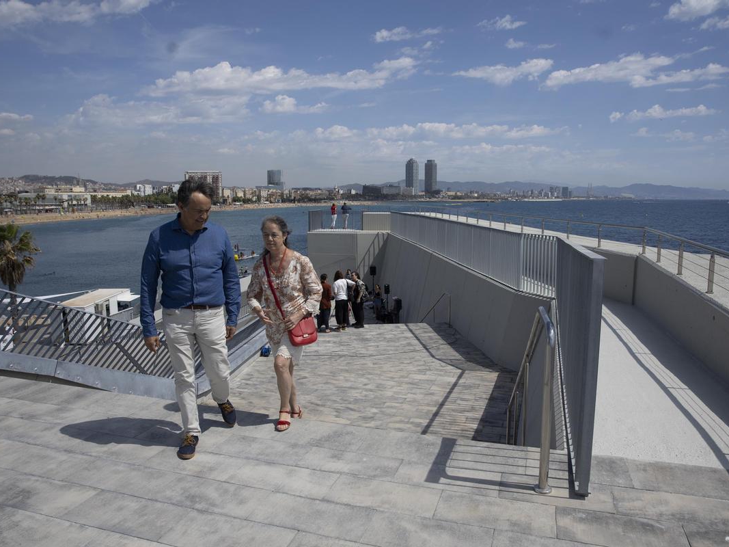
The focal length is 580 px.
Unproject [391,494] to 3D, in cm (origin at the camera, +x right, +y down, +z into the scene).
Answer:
(17, 138, 360)

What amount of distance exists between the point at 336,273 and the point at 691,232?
2162 inches

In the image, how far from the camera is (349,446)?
437cm

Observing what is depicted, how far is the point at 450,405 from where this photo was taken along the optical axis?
7459mm

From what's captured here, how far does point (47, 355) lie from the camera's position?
23.7ft

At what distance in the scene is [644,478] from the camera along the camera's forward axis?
12.1 feet

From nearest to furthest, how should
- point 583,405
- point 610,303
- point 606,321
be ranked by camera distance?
point 583,405
point 606,321
point 610,303

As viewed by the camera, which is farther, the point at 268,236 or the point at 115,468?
the point at 268,236

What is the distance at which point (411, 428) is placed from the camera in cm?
646

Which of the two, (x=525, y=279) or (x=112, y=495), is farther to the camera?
(x=525, y=279)

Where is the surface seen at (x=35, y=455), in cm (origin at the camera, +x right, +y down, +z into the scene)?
(-242, 134, 426)

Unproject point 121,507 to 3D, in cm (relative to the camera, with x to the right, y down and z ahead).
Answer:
(-149, 143, 355)

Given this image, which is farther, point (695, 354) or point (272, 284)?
point (695, 354)

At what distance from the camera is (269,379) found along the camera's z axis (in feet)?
28.9

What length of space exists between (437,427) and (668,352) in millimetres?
3290

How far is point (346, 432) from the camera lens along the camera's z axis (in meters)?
4.66

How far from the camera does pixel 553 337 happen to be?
360 centimetres

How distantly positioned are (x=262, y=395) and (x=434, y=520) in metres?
4.95

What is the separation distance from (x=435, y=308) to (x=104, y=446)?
38.2 feet

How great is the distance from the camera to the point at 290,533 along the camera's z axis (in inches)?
127

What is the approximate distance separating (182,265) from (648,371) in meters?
5.26

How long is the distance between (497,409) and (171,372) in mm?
5347

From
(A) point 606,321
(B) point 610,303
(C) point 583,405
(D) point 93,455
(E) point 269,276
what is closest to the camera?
(C) point 583,405
